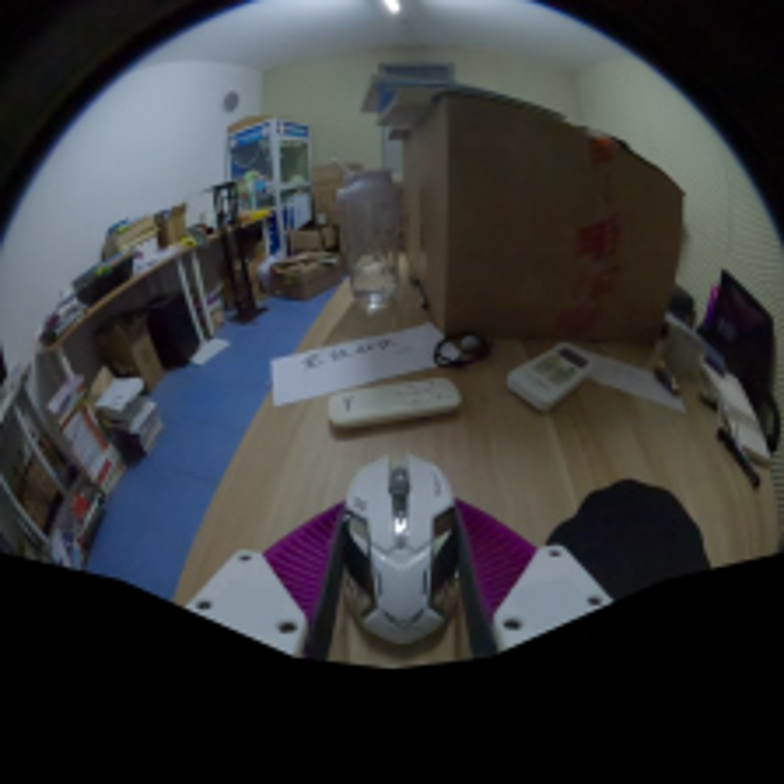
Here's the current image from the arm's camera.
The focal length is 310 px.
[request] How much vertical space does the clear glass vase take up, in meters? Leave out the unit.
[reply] 0.200
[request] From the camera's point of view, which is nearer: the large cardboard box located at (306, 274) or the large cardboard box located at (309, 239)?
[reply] large cardboard box located at (306, 274)
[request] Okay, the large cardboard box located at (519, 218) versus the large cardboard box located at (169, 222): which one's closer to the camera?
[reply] large cardboard box located at (519, 218)
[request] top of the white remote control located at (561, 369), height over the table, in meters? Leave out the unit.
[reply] 0.018
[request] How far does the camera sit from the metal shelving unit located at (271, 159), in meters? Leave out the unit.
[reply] 2.218
